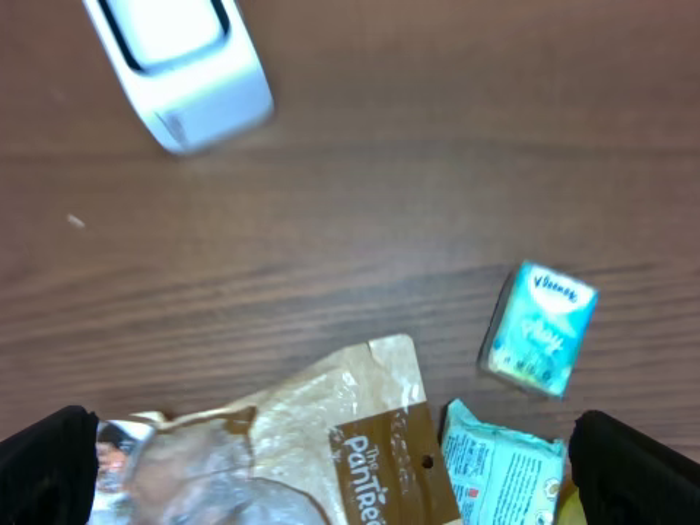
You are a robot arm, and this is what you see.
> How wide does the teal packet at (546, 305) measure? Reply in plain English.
About 5.4 cm, judging by the image.
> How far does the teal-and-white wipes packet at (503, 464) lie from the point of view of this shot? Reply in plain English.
Roughly 27.9 cm.
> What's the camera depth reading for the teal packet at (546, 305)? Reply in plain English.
The depth is 29.9 cm.
